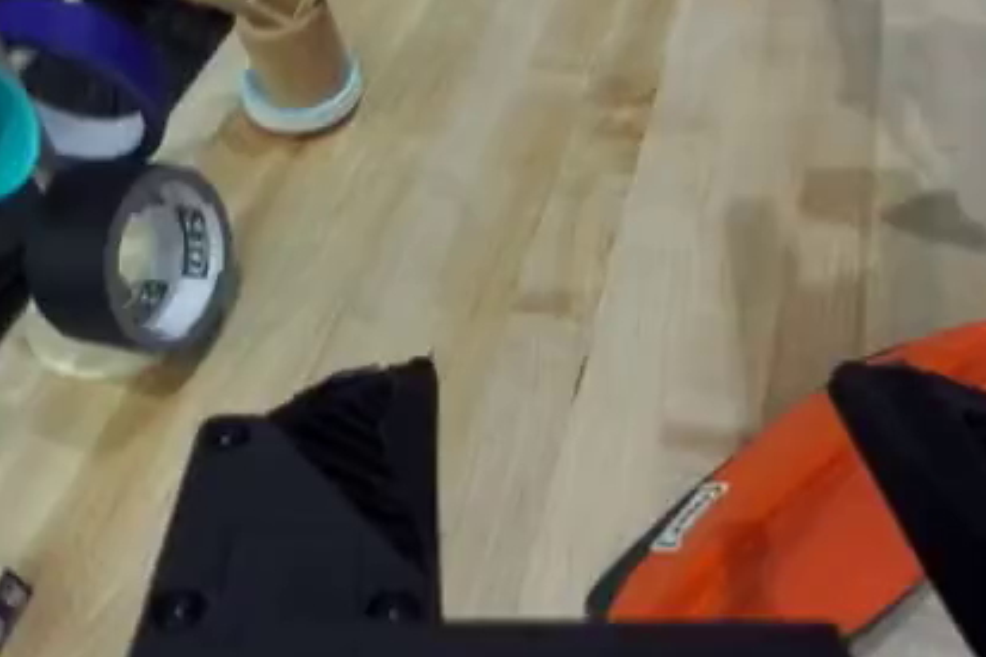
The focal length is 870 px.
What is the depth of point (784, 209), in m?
0.508
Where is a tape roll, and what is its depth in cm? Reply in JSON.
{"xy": [103, 292], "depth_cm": 39.0}
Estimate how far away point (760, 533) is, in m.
0.325
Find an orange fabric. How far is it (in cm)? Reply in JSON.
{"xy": [793, 550], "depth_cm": 32.8}
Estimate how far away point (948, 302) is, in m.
0.461
